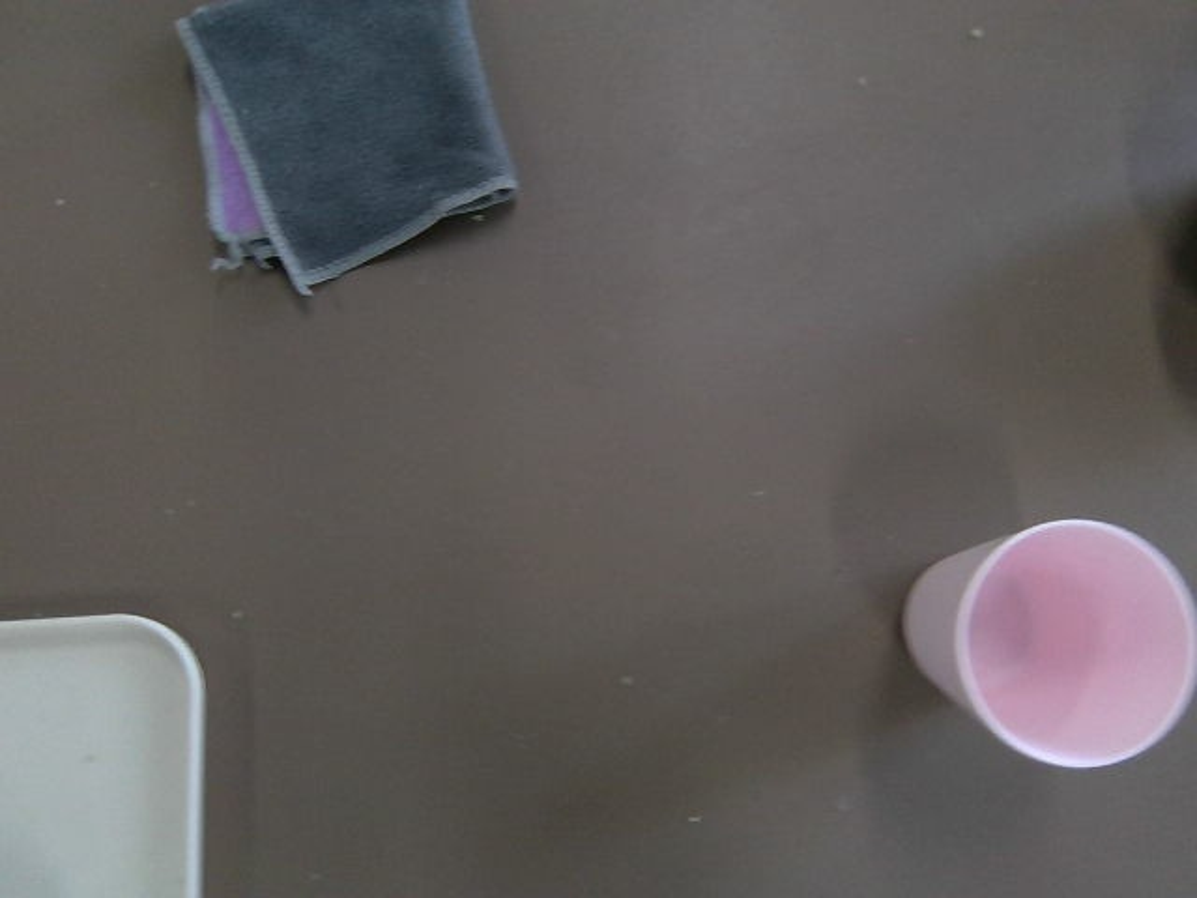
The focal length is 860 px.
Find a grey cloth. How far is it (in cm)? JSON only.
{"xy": [356, 111], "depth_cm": 37.5}
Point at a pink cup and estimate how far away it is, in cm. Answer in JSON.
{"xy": [1053, 627], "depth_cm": 34.1}
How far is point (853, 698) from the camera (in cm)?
35.0
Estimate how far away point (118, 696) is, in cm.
35.4
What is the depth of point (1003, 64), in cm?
38.5
